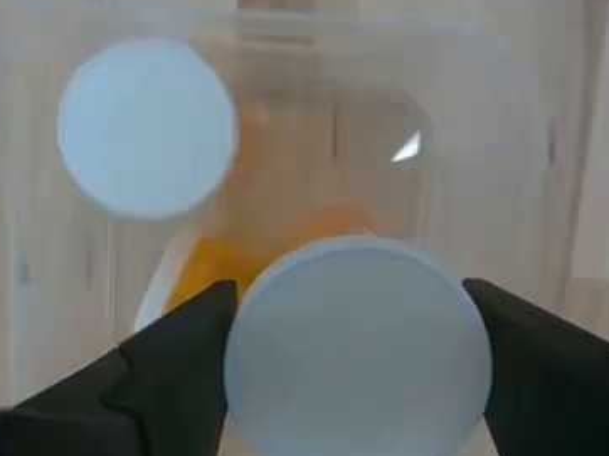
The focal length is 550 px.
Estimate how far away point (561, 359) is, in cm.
7.1
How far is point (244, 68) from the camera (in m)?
0.203
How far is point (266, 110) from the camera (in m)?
0.205
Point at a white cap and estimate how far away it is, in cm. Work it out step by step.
Location: (148, 113)
Opposite edges: (96, 54), (196, 204)
Apparent size = sqrt((196 - 96)^2 + (204 - 54)^2) = 180 px
Real size: about 4.5 cm
Distance from the camera = focal length * real size / apparent size = 550 * 4.5 / 180 = 13.8 cm
